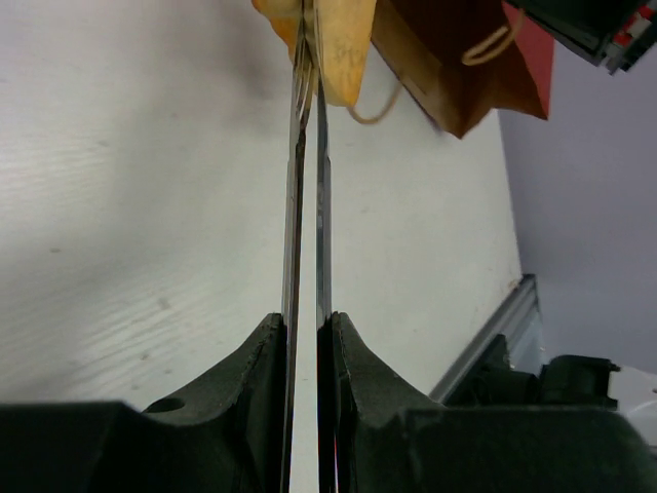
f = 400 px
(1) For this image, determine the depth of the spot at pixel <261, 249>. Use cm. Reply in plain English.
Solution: Roughly 27.0cm from the viewpoint.
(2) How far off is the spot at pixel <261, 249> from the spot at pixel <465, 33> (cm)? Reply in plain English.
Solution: Around 39.9cm.
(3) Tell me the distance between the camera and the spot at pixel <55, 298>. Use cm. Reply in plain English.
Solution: It's about 18.0cm away.
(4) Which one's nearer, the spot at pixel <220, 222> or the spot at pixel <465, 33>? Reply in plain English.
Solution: Looks like the spot at pixel <220, 222>.
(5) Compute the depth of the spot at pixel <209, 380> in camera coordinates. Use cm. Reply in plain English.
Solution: 8.3cm from the camera.
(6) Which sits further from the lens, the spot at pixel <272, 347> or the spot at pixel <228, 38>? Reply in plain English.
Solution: The more distant is the spot at pixel <228, 38>.
